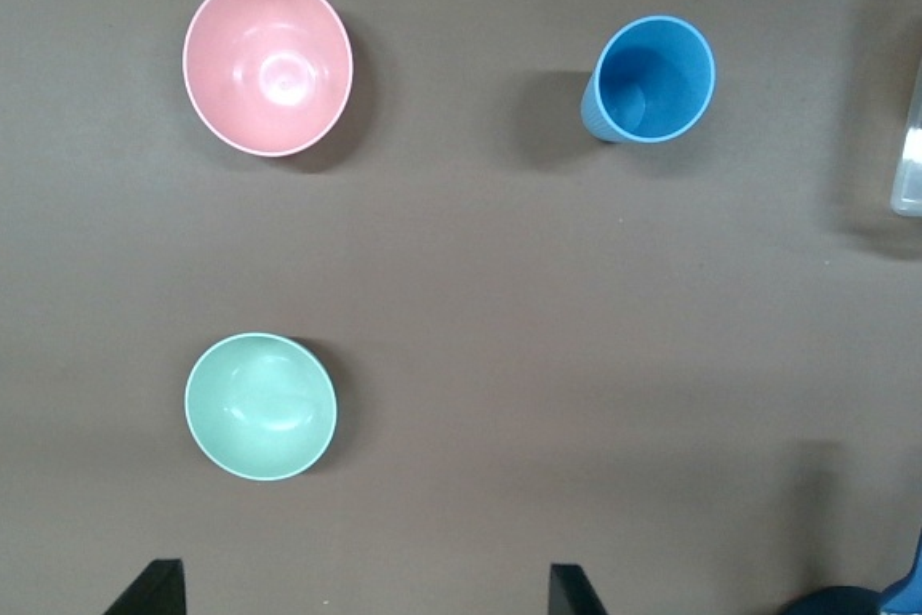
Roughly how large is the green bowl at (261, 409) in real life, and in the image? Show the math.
Physical size ≈ 13.4 cm
Edges: (186, 406), (336, 406)
Size in the image = 336 - 186 = 150 px
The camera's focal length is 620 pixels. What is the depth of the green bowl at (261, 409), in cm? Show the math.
Distance from the camera = focal length · physical size / size in the image = 620 · 13.4 / 150 = 55.4 cm
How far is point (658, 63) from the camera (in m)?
0.478
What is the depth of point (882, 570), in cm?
61.1
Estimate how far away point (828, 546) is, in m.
0.608
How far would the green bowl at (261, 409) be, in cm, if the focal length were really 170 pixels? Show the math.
Distance from the camera = focal length · physical size / size in the image = 170 · 13.4 / 150 = 15.2 cm
